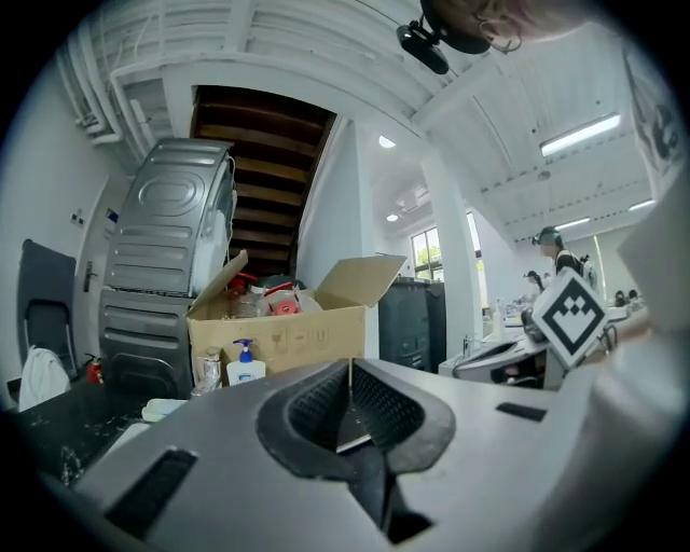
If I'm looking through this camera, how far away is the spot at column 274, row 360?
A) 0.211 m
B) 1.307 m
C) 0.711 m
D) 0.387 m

D

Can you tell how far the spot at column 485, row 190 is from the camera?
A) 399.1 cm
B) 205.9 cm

B

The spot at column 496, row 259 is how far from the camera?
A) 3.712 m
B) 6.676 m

A

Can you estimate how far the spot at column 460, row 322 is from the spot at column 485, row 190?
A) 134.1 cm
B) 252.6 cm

B

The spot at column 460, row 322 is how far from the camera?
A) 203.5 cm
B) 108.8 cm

B

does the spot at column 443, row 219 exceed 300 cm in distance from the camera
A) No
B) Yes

A

